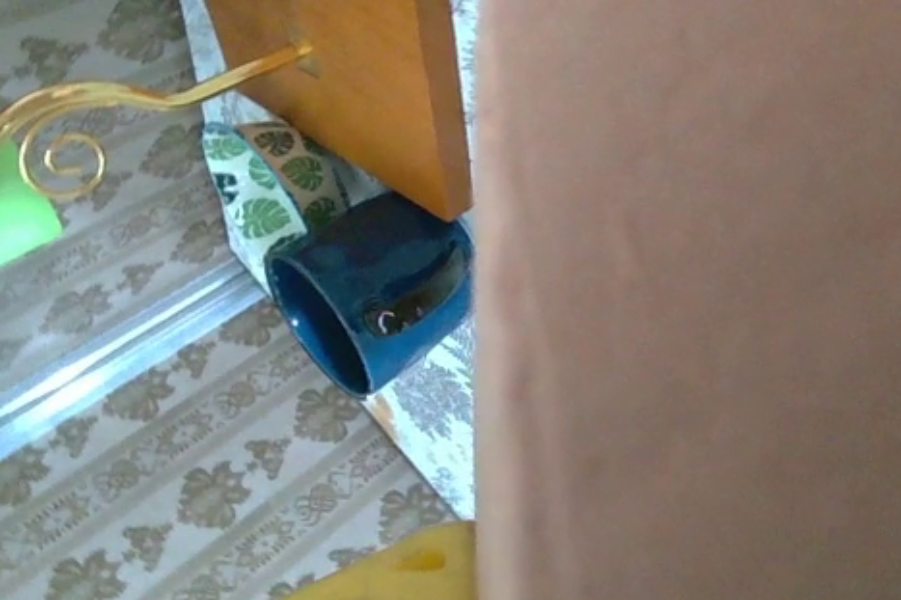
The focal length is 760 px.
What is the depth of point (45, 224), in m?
0.352
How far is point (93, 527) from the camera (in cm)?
70.8
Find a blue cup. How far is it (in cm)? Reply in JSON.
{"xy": [375, 294], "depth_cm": 35.0}
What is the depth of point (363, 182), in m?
0.438
